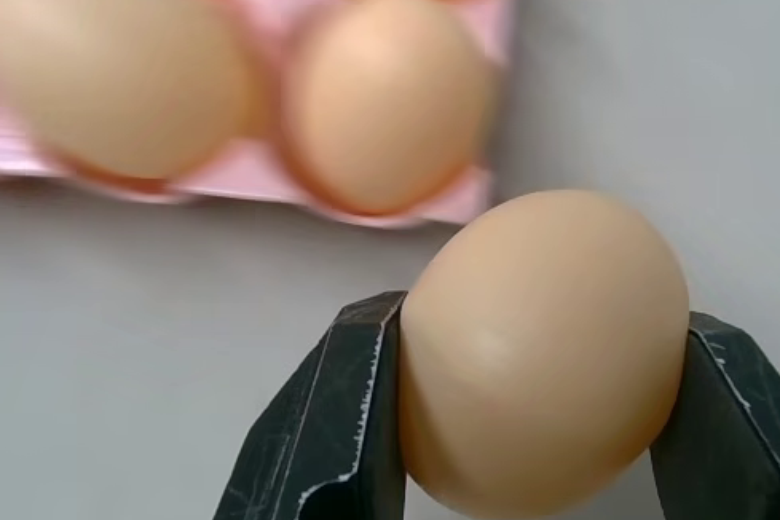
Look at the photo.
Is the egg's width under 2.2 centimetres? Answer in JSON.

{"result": false}

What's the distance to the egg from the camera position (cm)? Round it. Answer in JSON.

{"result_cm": 7}

